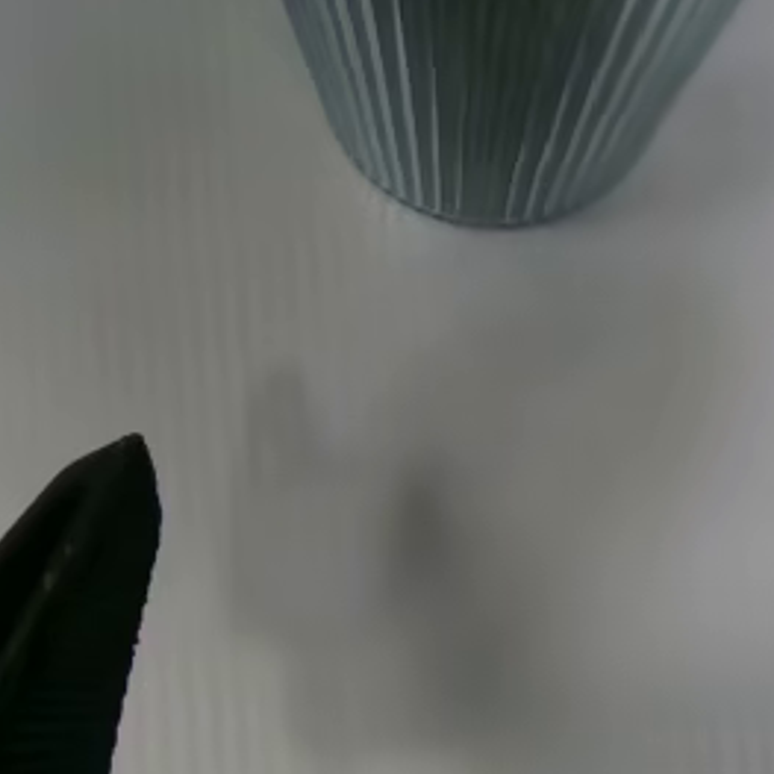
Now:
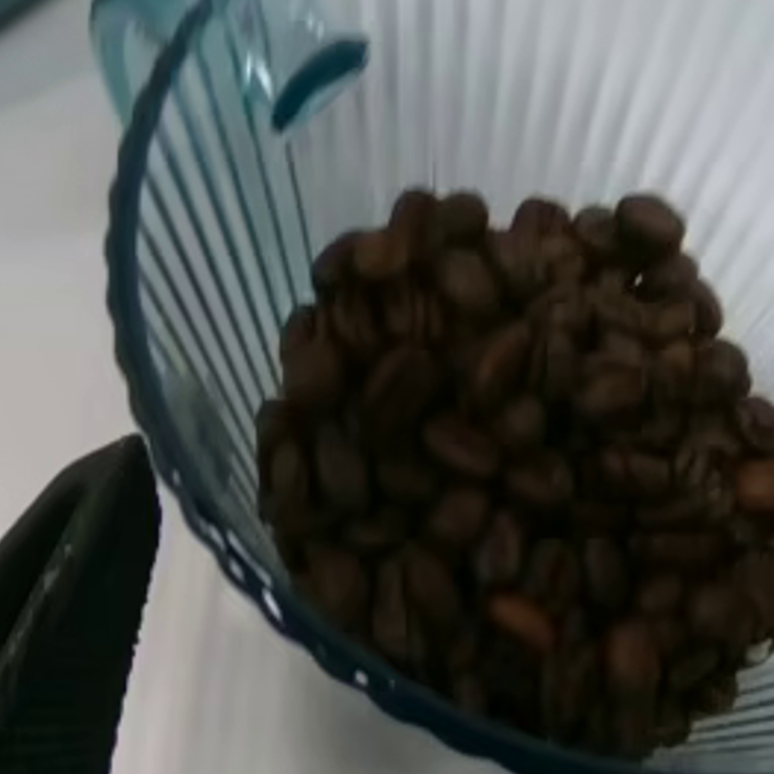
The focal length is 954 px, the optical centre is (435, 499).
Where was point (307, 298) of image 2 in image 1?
out of view
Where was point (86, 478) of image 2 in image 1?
on the gripper
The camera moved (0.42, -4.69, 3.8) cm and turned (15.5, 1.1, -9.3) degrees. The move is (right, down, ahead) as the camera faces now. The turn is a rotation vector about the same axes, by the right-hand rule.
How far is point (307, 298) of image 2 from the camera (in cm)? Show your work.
Match in image 1: out of view, so can't triangulate
Estimated depth ~ 11.4 cm
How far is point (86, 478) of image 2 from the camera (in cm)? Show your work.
Match in image 1: it moves with the camera, so can't triangulate
Estimated depth ~ 10.1 cm
